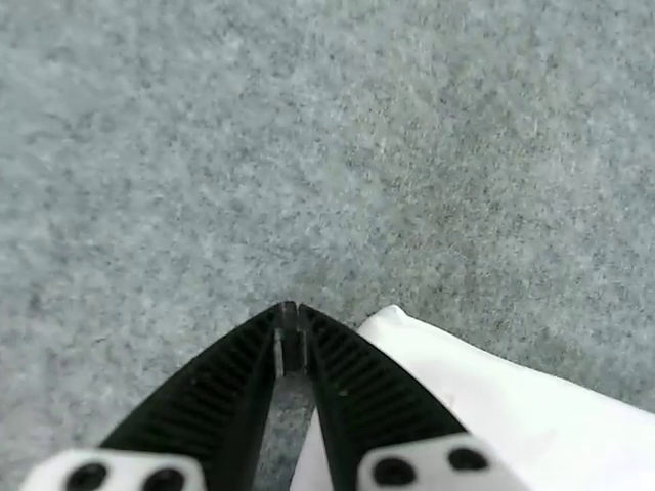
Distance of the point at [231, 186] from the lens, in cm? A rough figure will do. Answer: 13 cm.
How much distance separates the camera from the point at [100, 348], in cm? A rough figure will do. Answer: 12 cm.
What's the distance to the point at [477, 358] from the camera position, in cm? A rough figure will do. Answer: 14 cm.
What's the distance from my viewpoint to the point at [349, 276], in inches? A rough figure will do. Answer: 6 in.
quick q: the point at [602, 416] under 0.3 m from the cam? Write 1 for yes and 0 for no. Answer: 1
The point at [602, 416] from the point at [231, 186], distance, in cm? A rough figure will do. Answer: 14 cm.
